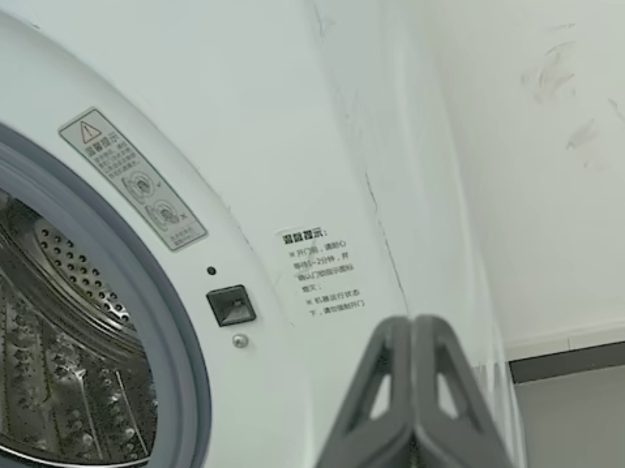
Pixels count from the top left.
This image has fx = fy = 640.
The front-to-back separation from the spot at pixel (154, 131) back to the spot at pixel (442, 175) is 27.4 cm.
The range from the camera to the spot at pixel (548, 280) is 96.2 cm.
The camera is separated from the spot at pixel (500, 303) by 99.4 cm.
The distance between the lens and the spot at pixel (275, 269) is 33.3 cm.
